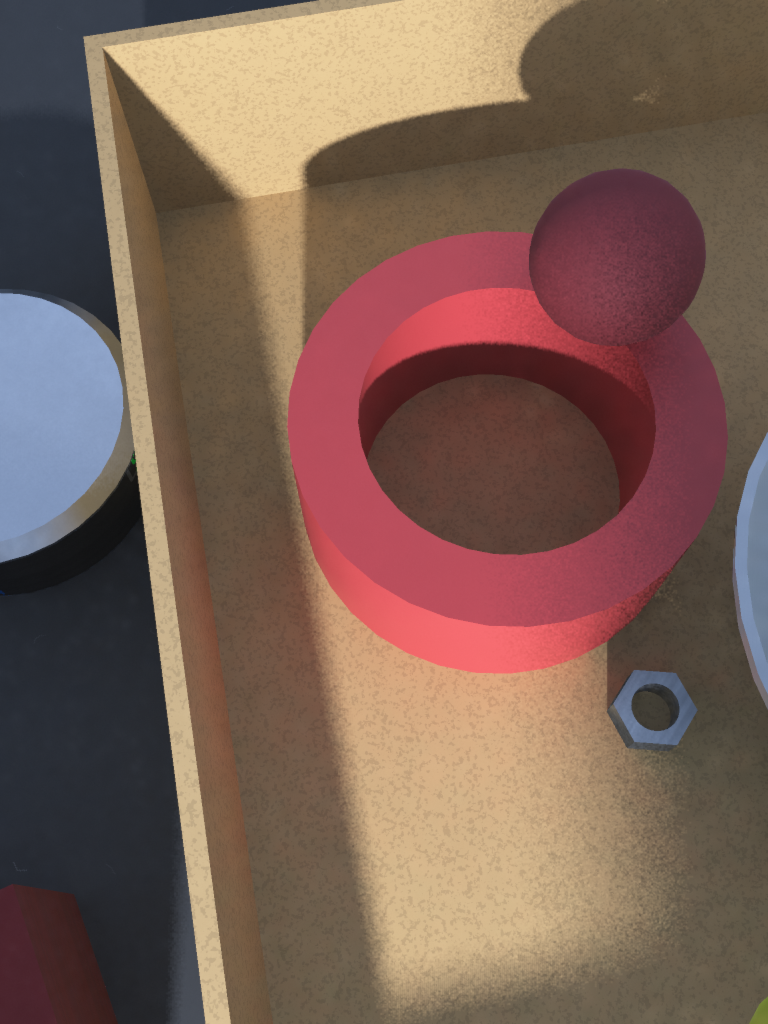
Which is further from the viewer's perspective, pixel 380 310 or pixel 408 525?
pixel 380 310

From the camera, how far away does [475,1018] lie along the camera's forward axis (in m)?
0.273

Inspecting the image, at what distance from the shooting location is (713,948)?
0.279m

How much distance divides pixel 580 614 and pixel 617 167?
0.178 metres

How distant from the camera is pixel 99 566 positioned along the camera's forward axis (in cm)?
32.1

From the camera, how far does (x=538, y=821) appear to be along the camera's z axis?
29.1cm

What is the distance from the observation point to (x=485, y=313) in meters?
0.307

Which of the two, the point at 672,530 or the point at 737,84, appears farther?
the point at 737,84

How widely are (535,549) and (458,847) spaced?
3.40 inches

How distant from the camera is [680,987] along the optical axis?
276 millimetres

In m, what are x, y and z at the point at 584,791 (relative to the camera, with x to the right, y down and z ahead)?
(0.053, 0.075, 0.293)

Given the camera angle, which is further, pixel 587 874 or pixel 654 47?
pixel 654 47

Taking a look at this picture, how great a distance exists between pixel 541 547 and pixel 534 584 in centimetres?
5.6

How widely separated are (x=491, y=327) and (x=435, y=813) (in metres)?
0.136

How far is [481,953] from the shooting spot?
0.915 ft

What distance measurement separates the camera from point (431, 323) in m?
0.303

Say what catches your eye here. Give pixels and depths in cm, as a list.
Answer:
- nut (672, 698): 29.6 cm

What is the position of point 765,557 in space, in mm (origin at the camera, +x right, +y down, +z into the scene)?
(99, 12, 286)
